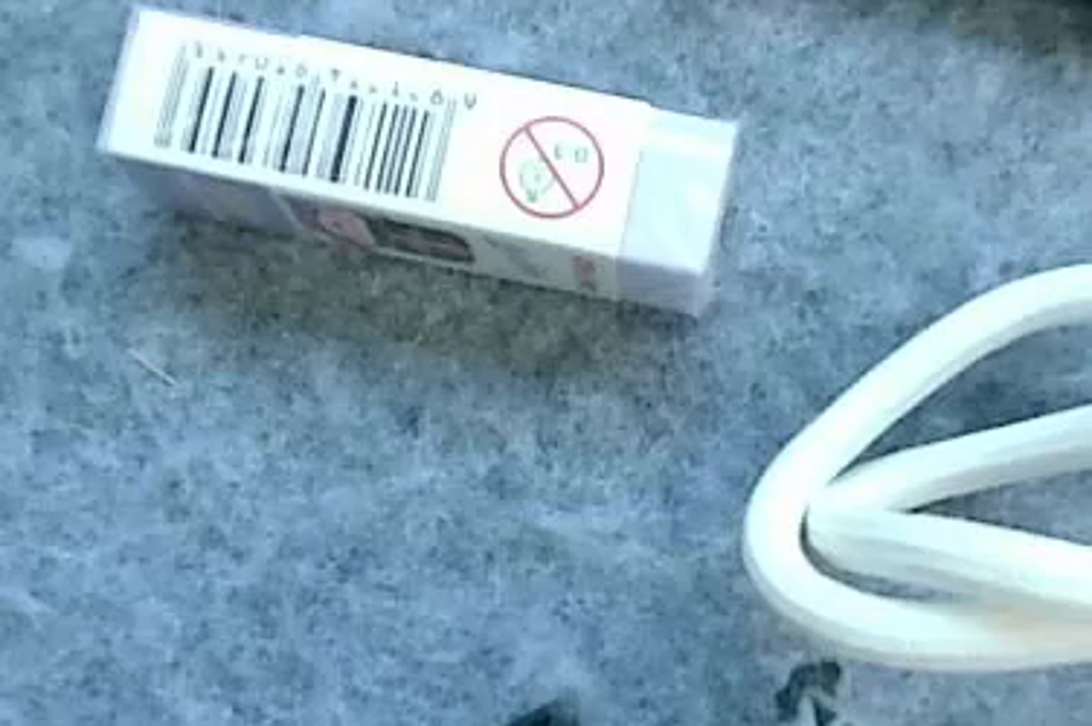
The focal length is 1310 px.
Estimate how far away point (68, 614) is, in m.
0.137
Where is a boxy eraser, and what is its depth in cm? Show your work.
Location: (416, 161)
Opposite edges: (107, 97), (722, 220)
Size in pixels = √((722 − 107)² + (220 − 97)²) = 627 px
Physical size ≈ 5.9 cm
Distance from the camera = focal length × physical size / size in pixels = 1310 × 5.9 / 627 = 12.3 cm
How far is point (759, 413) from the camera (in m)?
0.140
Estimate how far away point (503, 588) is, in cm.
13.8
